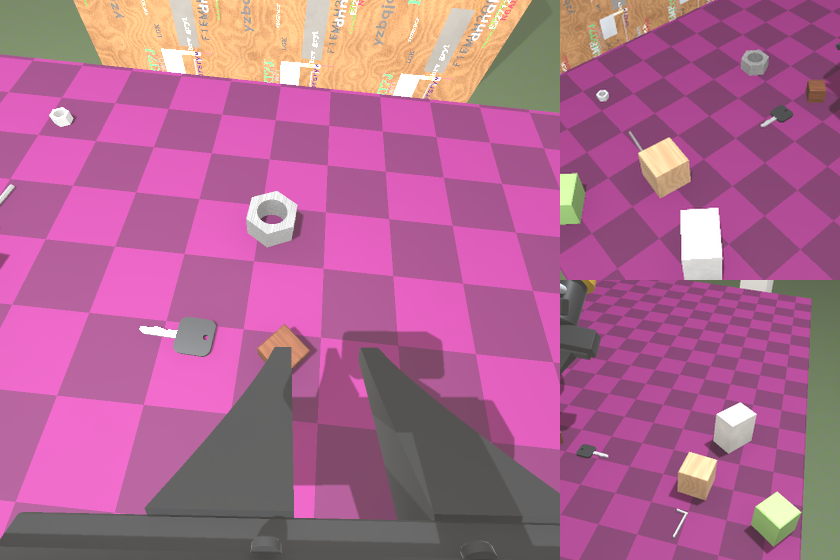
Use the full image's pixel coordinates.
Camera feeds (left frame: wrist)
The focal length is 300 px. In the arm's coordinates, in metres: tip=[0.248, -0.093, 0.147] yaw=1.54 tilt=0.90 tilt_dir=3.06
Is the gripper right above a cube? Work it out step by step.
Cube: at (284, 340)
Where the gripper would land, going straight down: (297, 383)
Error right in the image ≈ -0.011 m
Error up in the image ≈ 0.025 m
Image right, in the arm's axes = (cos(yaw), sin(yaw)) = (cos(1.54), sin(1.54)) = (0.031, 1.000)
Image up, in the arm's axes = (-sin(yaw), cos(yaw)) = (-1.000, 0.031)
Move = error right × image right + error up × image up = -0.011 × (0.031, 1.000) + 0.025 × (-1.000, 0.031) = (-0.025, -0.010) m
Target = tip + move = (0.248, -0.093) + (-0.025, -0.010) = (0.223, -0.103) m
Length of the move = √((-0.025)² + (-0.010)²) = 0.027 m
Lined up (within 0.02 m)? 0.027 ≥ 0.02, so no
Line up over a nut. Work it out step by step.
Nut: at (271, 208)
Where the gripper would land, going straight down: (297, 383)
Error right in the image ≈ -0.022 m
Error up in the image ≈ 0.143 m
Image right, in the arm's axes = (cos(yaw), sin(yaw)) = (cos(1.54), sin(1.54)) = (0.031, 1.000)
Image up, in the arm's axes = (-sin(yaw), cos(yaw)) = (-1.000, 0.031)
Move = error right × image right + error up × image up = -0.022 × (0.031, 1.000) + 0.143 × (-1.000, 0.031) = (-0.144, -0.018) m
Target = tip + move = (0.248, -0.093) + (-0.144, -0.018) = (0.104, -0.111) m
Length of the move = √((-0.144)² + (-0.018)²) = 0.145 m
Lined up before the move (within 0.02 m)? 0.145 ≥ 0.02, so no
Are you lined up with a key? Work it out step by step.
Key: at (188, 336)
Where the gripper would land, going straight down: (297, 383)
Error right in the image ≈ -0.079 m
Error up in the image ≈ 0.031 m
Image right, in the arm's axes = (cos(yaw), sin(yaw)) = (cos(1.54), sin(1.54)) = (0.031, 1.000)
Image up, in the arm's axes = (-sin(yaw), cos(yaw)) = (-1.000, 0.031)
Move = error right × image right + error up × image up = -0.079 × (0.031, 1.000) + 0.031 × (-1.000, 0.031) = (-0.033, -0.078) m
Target = tip + move = (0.248, -0.093) + (-0.033, -0.078) = (0.215, -0.171) m
Length of the move = √((-0.033)² + (-0.078)²) = 0.085 m
Lined up (within 0.02 m)? 0.085 ≥ 0.02, so no
